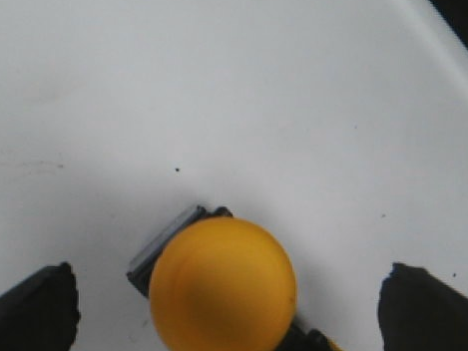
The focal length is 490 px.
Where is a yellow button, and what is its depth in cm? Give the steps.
Pixel: (223, 278)
Opposite edges: (150, 294), (295, 294)
Apparent size = 295 - 150 = 145 px
Physical size ~ 3.8 cm
Distance from the camera = focal length * physical size / apparent size = 490 * 3.8 / 145 = 12.8 cm
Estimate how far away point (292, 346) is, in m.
0.169
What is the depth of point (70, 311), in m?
0.113
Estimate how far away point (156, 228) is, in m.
0.195
